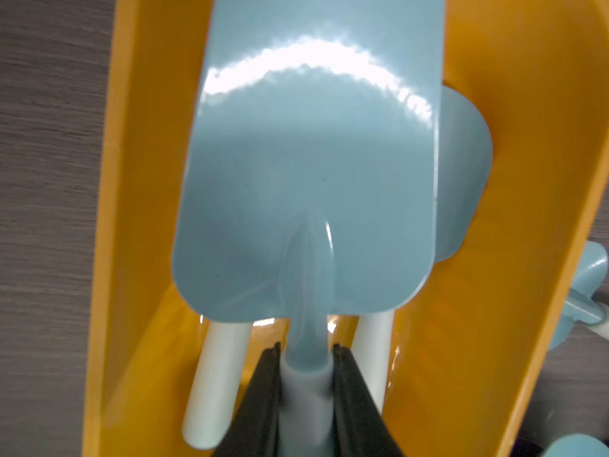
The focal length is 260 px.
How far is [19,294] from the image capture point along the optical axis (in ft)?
0.455

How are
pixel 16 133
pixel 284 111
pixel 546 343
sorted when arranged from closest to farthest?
pixel 284 111, pixel 546 343, pixel 16 133

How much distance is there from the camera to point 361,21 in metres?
0.079

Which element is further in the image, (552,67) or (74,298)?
(74,298)

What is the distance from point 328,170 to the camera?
0.082 metres

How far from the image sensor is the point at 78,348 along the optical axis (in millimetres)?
148

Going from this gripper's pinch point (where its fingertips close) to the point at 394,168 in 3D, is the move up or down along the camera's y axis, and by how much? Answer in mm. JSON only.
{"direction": "up", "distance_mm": 66}

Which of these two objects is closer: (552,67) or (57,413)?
(552,67)

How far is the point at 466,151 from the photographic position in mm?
124

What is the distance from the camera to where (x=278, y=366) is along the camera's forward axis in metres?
0.082

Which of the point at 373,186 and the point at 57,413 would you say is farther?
the point at 57,413

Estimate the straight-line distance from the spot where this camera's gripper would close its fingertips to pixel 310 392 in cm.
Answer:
2.6

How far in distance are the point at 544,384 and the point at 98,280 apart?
27.0 centimetres

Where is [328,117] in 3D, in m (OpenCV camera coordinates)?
(0.008, -0.033, 0.080)

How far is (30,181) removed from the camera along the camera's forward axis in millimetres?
128

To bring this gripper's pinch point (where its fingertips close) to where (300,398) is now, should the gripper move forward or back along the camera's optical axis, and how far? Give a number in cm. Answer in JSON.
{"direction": "back", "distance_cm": 2.6}

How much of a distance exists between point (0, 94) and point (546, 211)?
250mm

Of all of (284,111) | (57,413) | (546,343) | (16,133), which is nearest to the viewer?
(284,111)

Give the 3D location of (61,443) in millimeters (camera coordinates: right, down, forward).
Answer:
(-149, 123, 158)

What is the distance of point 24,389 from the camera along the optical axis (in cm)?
15.0

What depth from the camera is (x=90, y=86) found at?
12.3 cm

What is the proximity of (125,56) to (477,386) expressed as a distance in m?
0.172

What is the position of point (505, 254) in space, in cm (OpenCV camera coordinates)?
(8.8, 1.1, 11.3)

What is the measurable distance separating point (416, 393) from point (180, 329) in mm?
136

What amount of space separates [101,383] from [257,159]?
8.5 cm

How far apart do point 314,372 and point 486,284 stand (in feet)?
0.307

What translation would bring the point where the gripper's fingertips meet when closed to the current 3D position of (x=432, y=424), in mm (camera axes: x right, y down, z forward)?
(67, 46, 38)
